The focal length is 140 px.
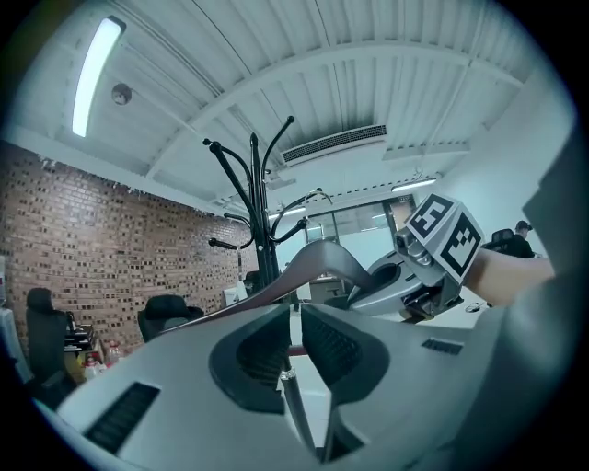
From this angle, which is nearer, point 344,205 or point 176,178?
point 176,178

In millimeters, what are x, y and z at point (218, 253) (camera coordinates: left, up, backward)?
(2288, -739, -3881)

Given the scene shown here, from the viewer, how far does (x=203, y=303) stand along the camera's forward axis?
298.7 cm

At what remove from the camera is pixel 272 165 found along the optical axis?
10.337ft

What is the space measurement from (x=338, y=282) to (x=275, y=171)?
3652 millimetres

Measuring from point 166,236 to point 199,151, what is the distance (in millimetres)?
1989

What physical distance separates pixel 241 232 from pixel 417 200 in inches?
281.11

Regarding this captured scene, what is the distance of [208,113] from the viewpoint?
4.718 feet

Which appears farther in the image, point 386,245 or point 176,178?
point 386,245

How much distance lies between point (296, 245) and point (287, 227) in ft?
2.990

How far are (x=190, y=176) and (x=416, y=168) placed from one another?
6581mm

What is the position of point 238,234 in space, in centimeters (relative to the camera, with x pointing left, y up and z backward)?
(205.0, -19.3, -492.5)

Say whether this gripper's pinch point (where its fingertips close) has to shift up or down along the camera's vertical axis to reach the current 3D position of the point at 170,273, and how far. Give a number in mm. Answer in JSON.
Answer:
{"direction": "down", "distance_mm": 932}

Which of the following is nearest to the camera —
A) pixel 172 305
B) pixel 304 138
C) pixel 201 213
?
pixel 172 305

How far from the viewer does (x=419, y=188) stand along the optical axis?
4589 mm

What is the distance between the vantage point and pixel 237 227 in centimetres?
494.4

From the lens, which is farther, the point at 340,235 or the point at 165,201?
the point at 340,235

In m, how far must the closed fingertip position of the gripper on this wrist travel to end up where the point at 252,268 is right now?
5.579

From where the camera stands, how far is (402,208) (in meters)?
5.041

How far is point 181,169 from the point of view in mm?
2537

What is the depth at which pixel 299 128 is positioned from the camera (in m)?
2.257

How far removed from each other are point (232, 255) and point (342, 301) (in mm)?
3603

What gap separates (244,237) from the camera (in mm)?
5173

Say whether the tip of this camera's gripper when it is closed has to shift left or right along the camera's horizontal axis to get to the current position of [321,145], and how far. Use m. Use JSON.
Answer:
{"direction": "right", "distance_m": 0.457}

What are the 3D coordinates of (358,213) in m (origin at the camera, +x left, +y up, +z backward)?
(-2.707, 0.641, -5.695)

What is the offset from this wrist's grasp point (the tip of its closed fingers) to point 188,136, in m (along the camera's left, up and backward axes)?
(1.742, 1.555, -1.599)

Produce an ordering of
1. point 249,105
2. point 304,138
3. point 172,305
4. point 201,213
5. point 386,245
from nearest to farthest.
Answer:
point 172,305
point 249,105
point 304,138
point 201,213
point 386,245
